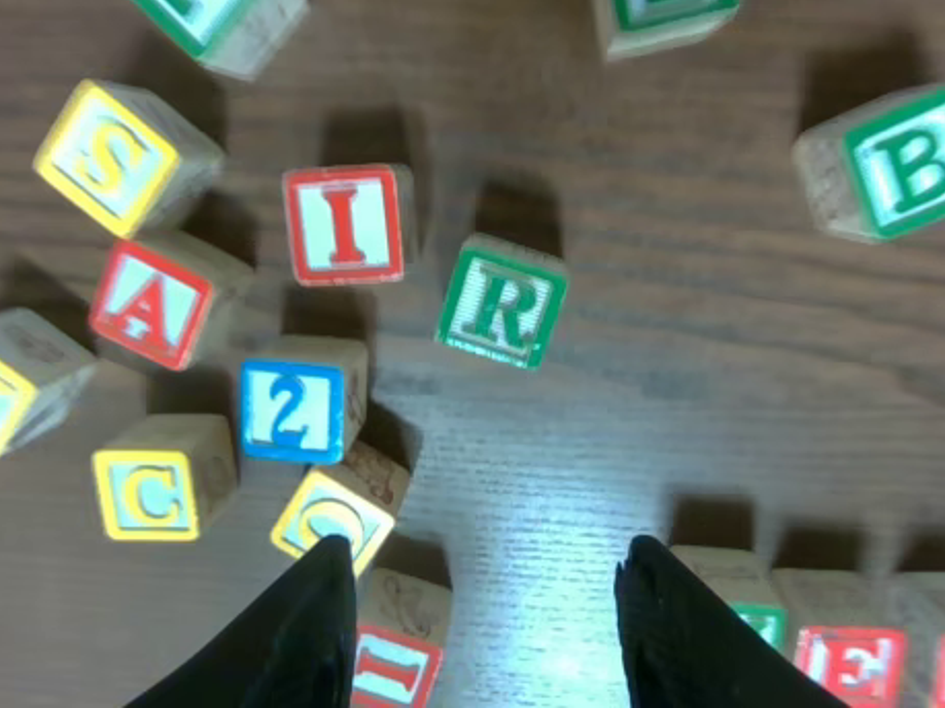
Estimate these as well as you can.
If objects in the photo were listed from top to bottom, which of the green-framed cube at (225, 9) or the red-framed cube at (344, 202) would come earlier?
the green-framed cube

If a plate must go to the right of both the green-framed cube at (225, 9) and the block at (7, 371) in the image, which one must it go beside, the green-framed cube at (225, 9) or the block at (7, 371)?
the green-framed cube

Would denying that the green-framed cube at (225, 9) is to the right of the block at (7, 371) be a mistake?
yes

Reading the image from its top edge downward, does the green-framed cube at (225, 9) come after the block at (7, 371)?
no

